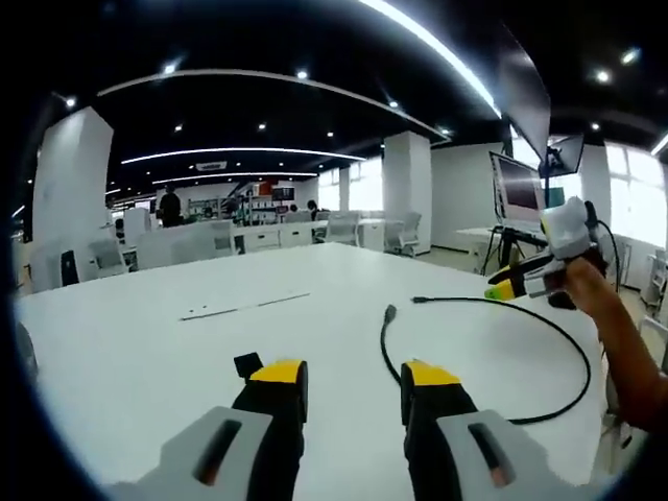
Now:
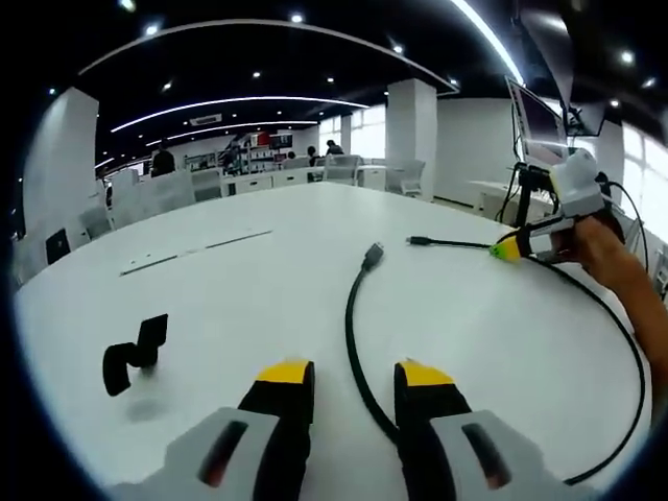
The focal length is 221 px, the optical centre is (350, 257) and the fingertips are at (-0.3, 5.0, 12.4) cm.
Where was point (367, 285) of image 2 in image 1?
[389, 332]
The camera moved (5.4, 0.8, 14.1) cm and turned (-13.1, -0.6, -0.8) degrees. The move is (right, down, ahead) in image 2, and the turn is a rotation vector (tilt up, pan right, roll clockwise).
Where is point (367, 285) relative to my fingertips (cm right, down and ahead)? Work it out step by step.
Match in image 1: (389, 332)
Lens distortion: too large to triangulate
Estimated depth ≈ 20.5 cm
Right of the camera = (x - centre x) * depth / focal length = (367 - 350) * 20.5 / 221 = 1.6 cm
Down from the camera = (y - centre y) * depth / focal length = (285 - 257) * 20.5 / 221 = 2.6 cm
From the fingertips = (right, down, depth) - fingertips = (1.6, 2.6, 20.5) - (-0.3, 5.0, 12.4) = (1.9, -2.4, 8.1) cm
If I closed now, would that point be between the fingertips? no
